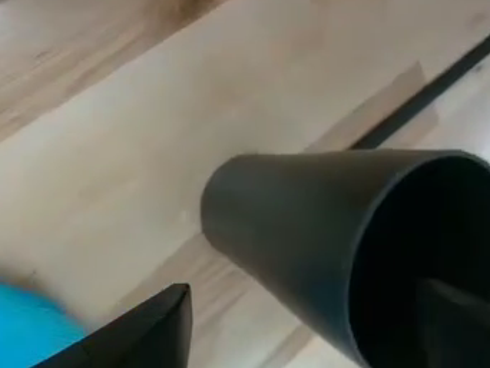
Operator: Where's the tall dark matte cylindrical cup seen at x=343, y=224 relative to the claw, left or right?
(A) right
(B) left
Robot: A
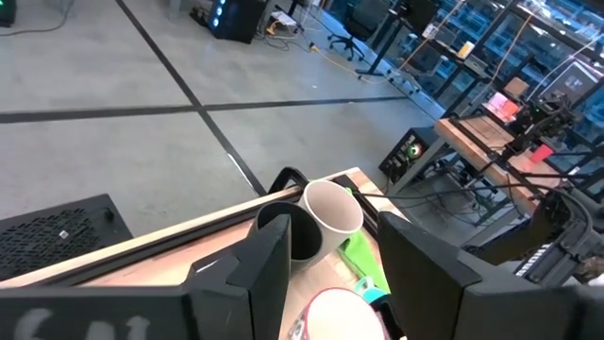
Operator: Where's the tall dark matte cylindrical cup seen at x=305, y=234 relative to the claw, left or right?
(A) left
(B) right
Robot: A
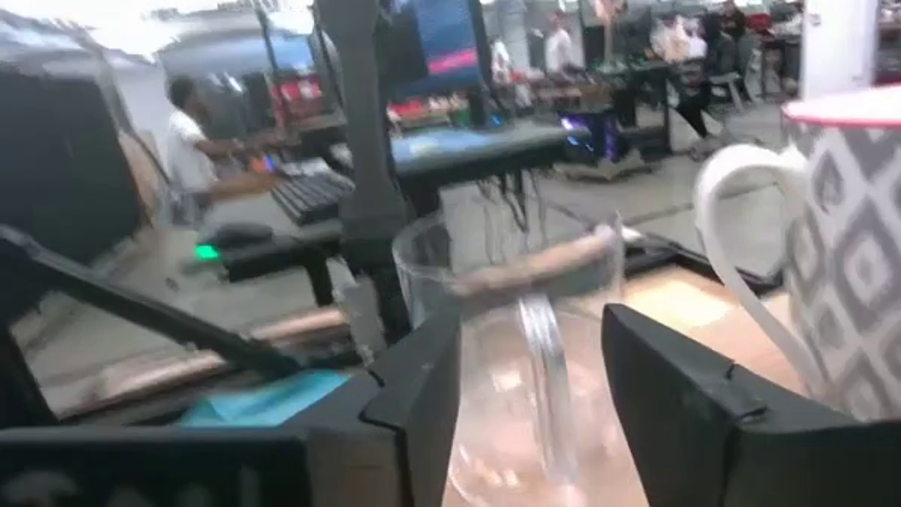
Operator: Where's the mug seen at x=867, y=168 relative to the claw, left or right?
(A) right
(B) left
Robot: A
